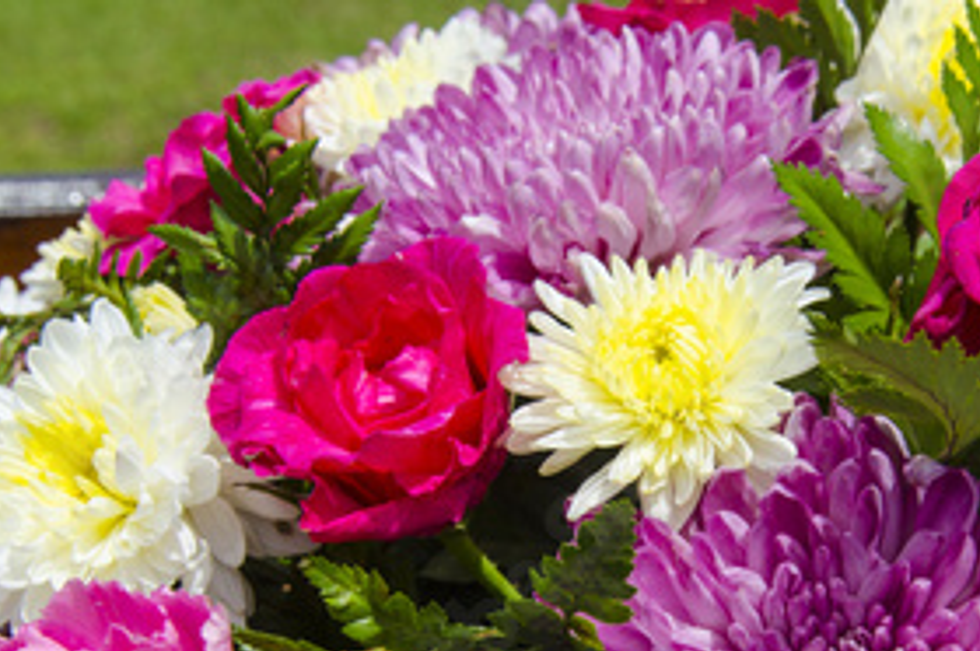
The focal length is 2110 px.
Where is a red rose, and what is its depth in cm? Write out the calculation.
Pixel: (376, 393)
Edge pixels: (257, 470), (502, 302)
Apparent span = sqrt((502 - 257)^2 + (470 - 302)^2) = 297 px
Actual span: about 5.5 cm
Depth = focal length * actual span / apparent span = 2110 * 5.5 / 297 = 39.1 cm
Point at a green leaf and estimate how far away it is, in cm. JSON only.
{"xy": [939, 390], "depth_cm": 36.8}
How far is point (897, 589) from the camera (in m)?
0.382
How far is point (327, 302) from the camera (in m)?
0.400
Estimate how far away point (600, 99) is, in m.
0.433
